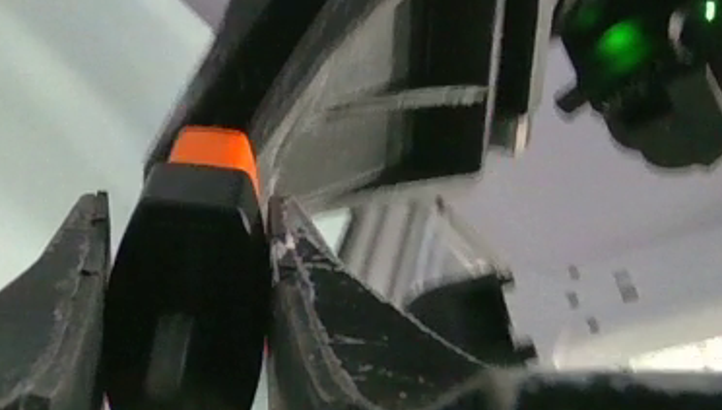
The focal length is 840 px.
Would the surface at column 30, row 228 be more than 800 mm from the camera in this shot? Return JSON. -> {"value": false}
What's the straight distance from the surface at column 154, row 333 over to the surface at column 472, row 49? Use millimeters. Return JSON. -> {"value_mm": 142}
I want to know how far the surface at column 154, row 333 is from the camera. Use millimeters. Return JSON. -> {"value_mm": 85}
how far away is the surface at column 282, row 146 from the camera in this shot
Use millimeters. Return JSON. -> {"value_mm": 174}
